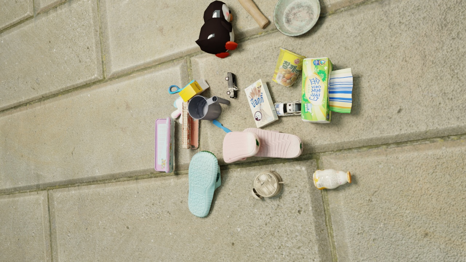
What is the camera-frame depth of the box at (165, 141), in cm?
130.2
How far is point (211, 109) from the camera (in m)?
1.16
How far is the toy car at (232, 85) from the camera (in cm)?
119.5
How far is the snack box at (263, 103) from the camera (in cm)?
114.1
